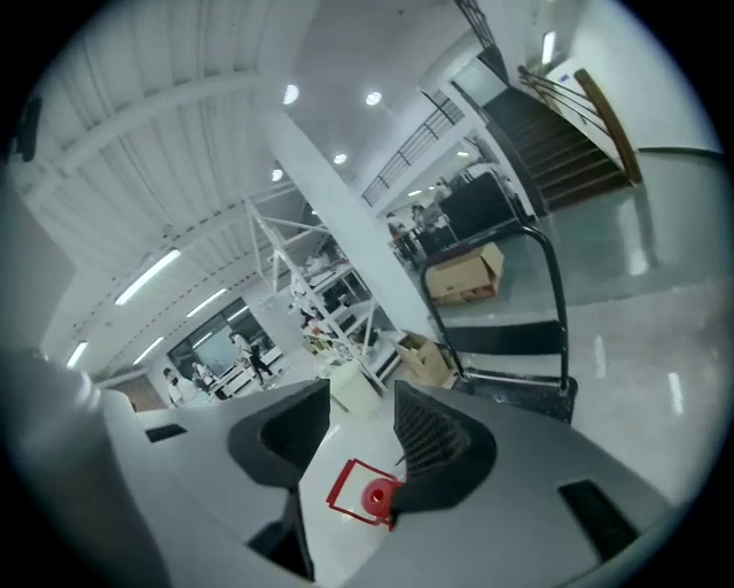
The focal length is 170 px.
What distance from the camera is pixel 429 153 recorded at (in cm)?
485.7

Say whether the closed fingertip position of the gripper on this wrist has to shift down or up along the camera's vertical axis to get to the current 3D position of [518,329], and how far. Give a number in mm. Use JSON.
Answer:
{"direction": "down", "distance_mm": 49}

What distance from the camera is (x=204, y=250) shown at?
8.275 feet

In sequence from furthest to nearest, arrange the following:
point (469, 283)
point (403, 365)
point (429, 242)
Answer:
point (429, 242) > point (403, 365) > point (469, 283)

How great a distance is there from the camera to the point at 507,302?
93.0 cm

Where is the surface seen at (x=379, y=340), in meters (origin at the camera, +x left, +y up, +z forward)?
(-0.179, -0.451, 1.846)

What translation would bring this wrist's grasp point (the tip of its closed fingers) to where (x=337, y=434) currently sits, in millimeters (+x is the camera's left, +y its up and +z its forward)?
(195, -1054, 1093)

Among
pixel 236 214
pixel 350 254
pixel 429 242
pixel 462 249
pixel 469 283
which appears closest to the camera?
pixel 462 249

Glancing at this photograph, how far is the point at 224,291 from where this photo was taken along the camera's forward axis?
3826 millimetres

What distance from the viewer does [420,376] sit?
4.009 feet

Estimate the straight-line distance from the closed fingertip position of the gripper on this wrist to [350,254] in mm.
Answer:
1311

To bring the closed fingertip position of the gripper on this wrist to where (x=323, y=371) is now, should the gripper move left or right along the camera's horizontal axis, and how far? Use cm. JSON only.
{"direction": "left", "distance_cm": 37.4}

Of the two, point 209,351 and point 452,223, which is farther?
point 209,351

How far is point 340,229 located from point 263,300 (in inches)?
204.57

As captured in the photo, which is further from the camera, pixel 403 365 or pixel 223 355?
pixel 223 355

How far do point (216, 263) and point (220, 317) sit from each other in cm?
276.5

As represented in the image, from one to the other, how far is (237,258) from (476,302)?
16.084 feet

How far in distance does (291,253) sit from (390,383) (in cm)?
147.7

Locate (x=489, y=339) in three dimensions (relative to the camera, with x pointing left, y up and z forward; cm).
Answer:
(-49.6, -15.9, 58.4)

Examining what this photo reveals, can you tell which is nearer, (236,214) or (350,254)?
(350,254)

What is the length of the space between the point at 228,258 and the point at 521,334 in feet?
15.942

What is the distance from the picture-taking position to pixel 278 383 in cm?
338.4

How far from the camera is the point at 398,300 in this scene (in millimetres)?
1374

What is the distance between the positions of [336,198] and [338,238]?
318mm

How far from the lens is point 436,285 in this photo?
1383 mm

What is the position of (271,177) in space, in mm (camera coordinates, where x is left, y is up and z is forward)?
(1199, 1596, 1855)

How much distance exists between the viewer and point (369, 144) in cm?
582.4
